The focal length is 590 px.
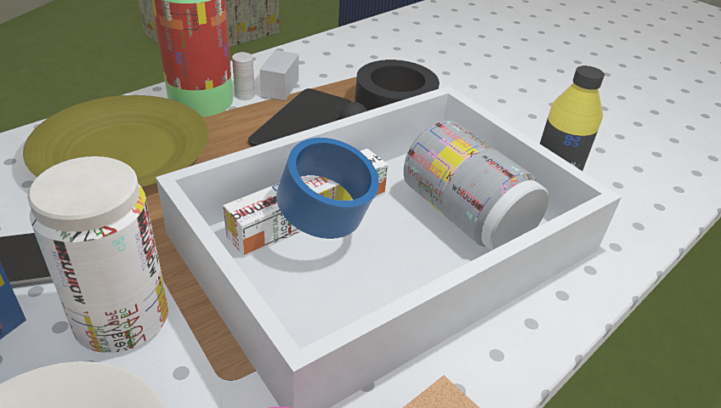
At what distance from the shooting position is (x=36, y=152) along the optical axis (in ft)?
2.241

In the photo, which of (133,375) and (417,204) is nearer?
(133,375)

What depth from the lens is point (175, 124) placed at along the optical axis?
761mm

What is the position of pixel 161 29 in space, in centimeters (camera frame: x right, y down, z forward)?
(-24.4, -21.5, 73.1)

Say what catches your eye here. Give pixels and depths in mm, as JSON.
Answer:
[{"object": "phone", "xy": [300, 116], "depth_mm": 802}, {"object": "bottle", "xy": [576, 117], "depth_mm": 643}, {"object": "cylinder", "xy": [243, 76], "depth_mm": 817}]

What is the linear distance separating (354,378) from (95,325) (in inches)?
8.30

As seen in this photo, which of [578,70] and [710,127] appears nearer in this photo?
[578,70]

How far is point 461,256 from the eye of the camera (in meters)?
0.620

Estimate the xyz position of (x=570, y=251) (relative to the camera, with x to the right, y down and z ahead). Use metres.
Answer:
(0.211, 0.047, 0.597)

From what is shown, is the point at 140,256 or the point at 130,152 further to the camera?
the point at 130,152

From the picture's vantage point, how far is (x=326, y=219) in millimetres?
554

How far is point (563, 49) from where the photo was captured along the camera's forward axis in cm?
104.8

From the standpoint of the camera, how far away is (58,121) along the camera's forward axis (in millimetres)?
734

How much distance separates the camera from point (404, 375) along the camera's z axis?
1.665ft

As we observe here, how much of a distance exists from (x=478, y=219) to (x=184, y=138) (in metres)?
0.381

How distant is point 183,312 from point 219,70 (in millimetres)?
358

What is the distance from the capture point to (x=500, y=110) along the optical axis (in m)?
0.867

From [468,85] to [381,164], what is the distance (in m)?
0.328
